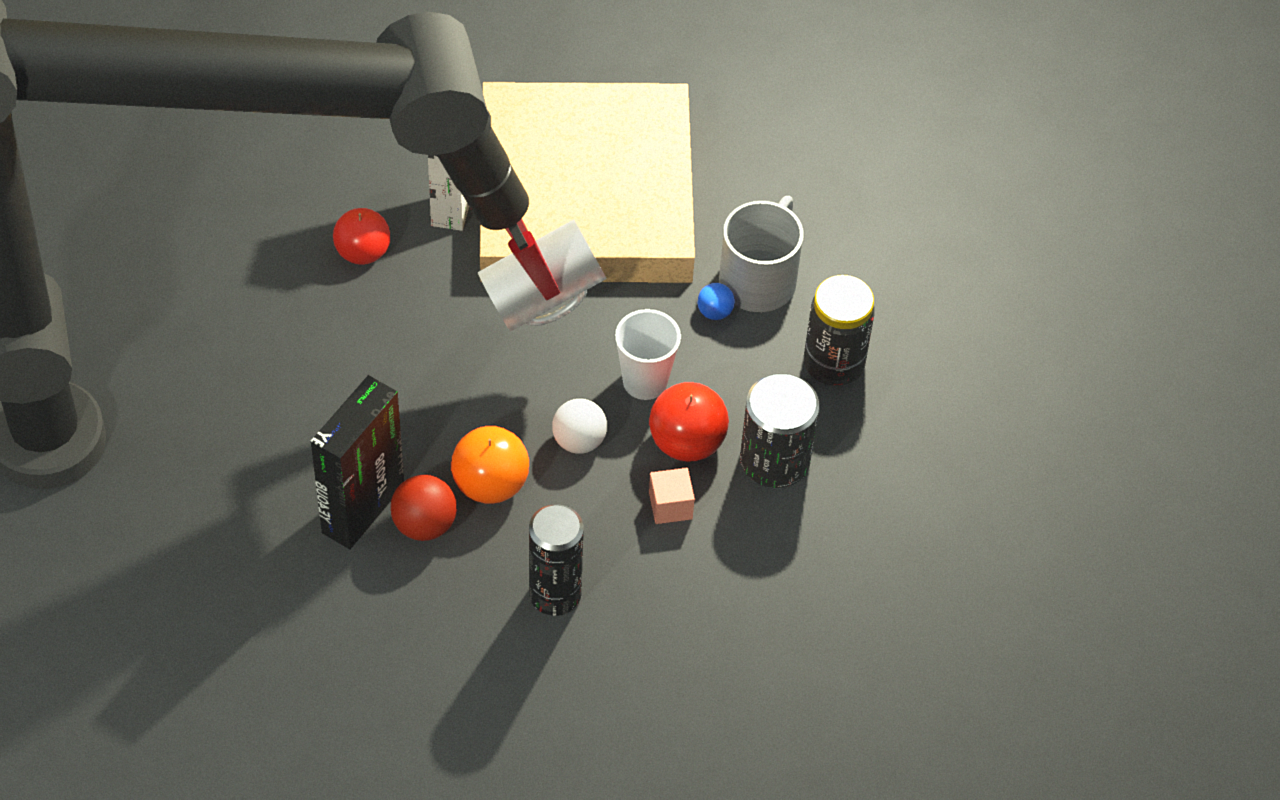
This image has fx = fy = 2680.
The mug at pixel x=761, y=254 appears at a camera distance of 3.0 metres.
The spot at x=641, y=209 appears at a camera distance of 2.9 metres.
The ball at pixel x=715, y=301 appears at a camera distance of 2.9 metres.
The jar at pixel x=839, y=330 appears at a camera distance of 2.8 metres.
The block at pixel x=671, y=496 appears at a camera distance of 2.7 metres.
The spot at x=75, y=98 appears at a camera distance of 2.3 metres.
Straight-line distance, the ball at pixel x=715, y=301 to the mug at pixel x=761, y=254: 0.1 metres.
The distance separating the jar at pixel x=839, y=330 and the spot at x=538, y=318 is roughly 0.3 metres.
